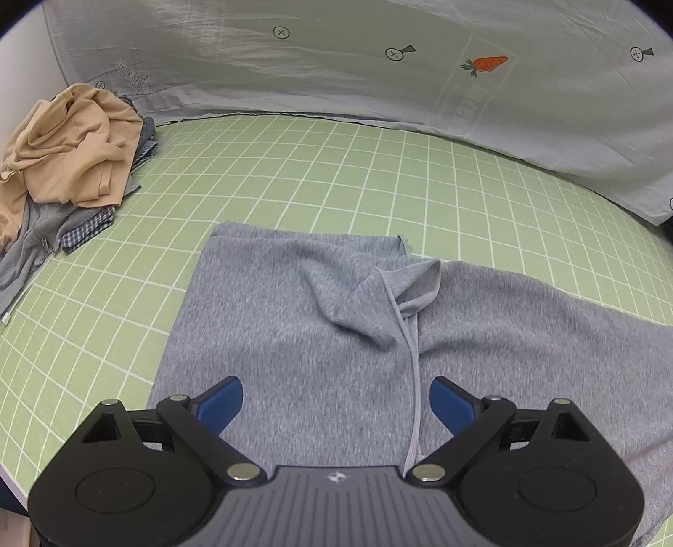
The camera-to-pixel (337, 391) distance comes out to 21.0 centimeters.
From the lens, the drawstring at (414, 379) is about 20.8 centimeters away.
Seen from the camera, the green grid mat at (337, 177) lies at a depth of 36.8 centimeters.
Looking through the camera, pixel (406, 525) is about 4.4 centimeters away.
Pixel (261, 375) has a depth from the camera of 21.3 centimeters.
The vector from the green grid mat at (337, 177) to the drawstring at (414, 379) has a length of 27.0 centimeters.
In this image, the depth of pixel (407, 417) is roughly 19.9 centimeters.
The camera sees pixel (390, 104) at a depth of 43.9 centimeters.
